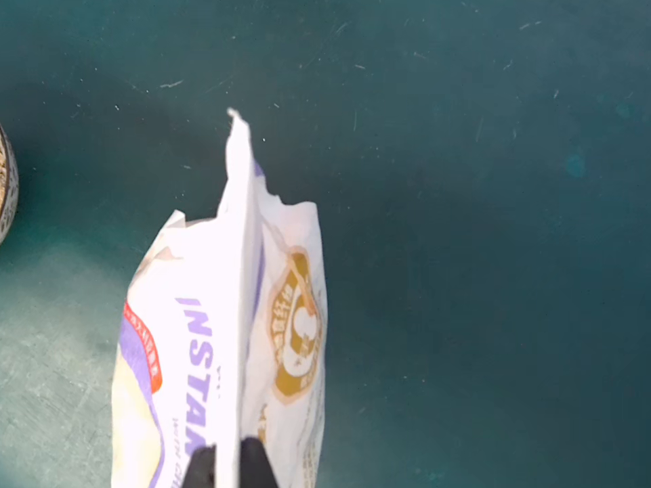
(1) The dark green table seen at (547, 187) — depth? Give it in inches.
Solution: Depth: 13 inches.
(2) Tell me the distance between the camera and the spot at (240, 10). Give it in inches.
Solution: Roughly 12 inches from the viewpoint.
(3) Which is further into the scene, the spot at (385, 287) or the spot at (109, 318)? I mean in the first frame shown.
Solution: I'd go with the spot at (385, 287).
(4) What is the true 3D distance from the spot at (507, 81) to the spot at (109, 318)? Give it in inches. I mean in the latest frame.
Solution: It's about 11 inches.
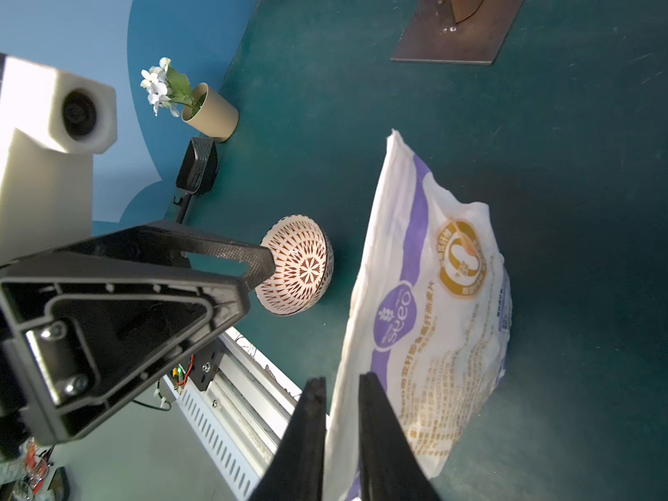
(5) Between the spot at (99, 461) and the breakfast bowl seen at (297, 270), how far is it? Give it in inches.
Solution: Somewhere around 22 inches.
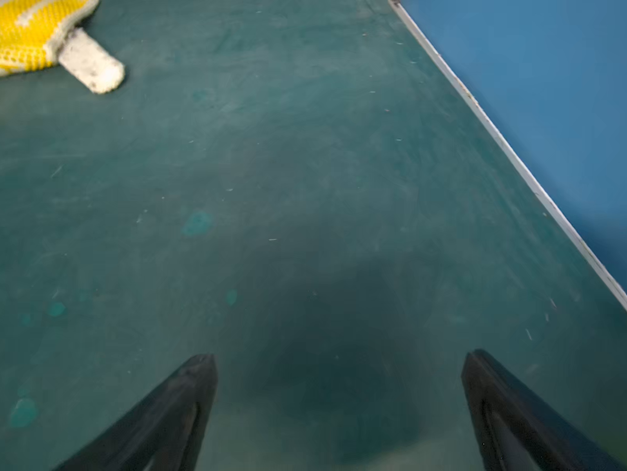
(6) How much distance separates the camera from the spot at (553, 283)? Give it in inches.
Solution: Looks like 7 inches.
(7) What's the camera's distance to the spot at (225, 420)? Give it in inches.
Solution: Looks like 6 inches.
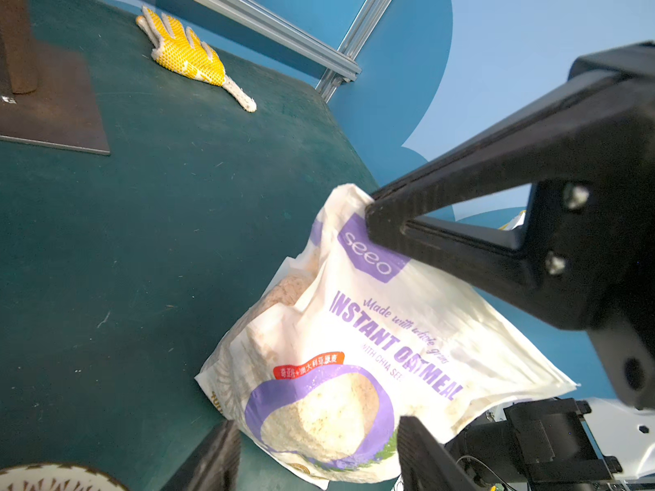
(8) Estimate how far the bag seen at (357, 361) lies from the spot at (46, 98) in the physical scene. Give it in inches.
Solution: Roughly 14 inches in a straight line.
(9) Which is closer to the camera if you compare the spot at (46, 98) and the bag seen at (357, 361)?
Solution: The bag seen at (357, 361) is closest.
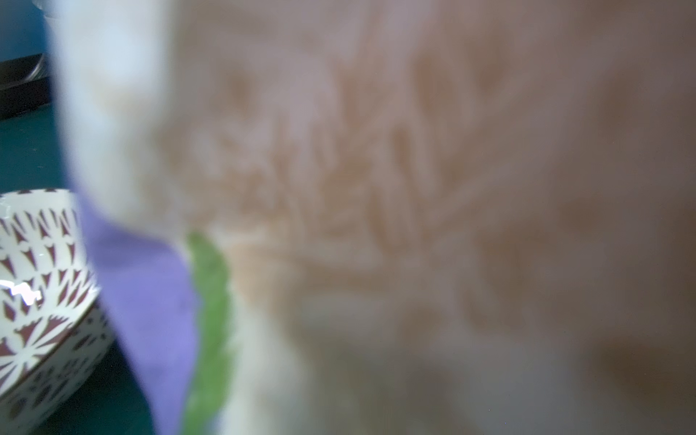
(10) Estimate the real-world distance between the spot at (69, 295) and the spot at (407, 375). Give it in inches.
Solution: That's roughly 7 inches.
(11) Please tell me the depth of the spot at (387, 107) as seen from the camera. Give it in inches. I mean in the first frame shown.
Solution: The camera is 12 inches from the spot at (387, 107).
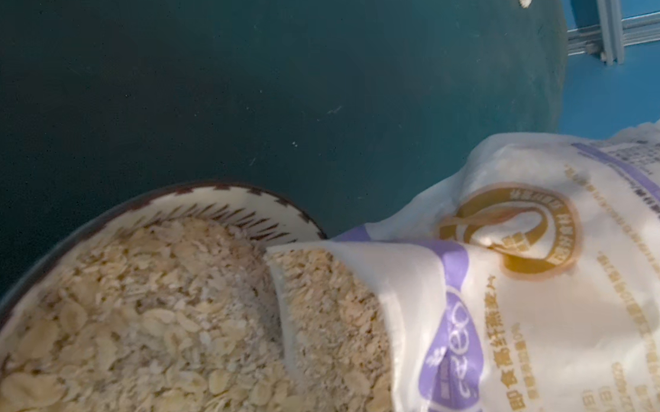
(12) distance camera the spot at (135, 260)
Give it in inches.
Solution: It's 5 inches away.
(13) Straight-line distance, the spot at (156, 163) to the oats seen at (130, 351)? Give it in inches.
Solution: I'd say 3 inches.
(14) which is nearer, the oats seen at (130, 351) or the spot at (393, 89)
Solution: The closer one is the oats seen at (130, 351).
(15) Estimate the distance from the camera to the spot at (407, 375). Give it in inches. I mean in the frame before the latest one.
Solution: 3 inches, roughly.
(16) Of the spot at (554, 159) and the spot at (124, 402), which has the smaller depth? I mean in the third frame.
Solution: The spot at (124, 402) is closer.
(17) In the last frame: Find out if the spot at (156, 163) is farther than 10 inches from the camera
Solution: No
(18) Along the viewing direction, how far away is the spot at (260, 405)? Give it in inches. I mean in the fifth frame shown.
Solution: 3 inches from the camera.
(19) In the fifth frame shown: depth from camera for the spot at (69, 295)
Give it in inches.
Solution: Looks like 6 inches.
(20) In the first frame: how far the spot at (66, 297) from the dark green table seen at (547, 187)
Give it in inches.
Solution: About 12 inches apart.
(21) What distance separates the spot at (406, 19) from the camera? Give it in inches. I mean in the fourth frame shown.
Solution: Estimated at 24 inches.
